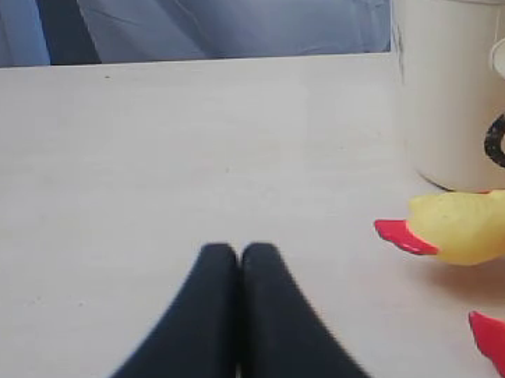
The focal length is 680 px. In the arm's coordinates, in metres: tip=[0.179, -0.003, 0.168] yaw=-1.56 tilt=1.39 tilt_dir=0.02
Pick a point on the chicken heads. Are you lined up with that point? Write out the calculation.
Chicken heads: at (487, 223)
Going straight down, the gripper lands: below the picture
Error right in the picture ≈ 0.123 m
Error up in the picture ≈ 0.191 m
Picture right, in the arm's axes = (cos(yaw), sin(yaw)) = (cos(-1.56), sin(-1.56)) = (0.011, -1.000)
Picture up, in the arm's axes = (-sin(yaw), cos(yaw)) = (1.000, 0.011)
Move = error right · picture right + error up · picture up = 0.123 · (0.011, -1.000) + 0.191 · (1.000, 0.011) = (0.192, -0.121) m
Goal = tip + move = (0.179, -0.003) + (0.192, -0.121) = (0.371, -0.124) m
Length of the move = √(0.192² + (-0.121)²) = 0.227 m
Lined up (within 0.02 m)? 0.227 ≥ 0.02, so no
